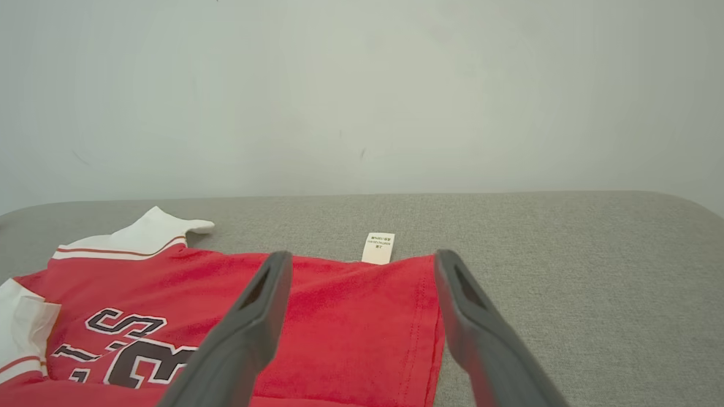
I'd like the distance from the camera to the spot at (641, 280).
~26.2cm.

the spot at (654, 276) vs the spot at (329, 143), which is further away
The spot at (329, 143).

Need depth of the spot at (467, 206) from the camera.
~39.4cm.

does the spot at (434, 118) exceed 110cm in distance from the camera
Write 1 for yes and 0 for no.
0

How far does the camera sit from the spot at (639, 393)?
~18.6cm.

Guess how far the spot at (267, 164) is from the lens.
~62.4cm.

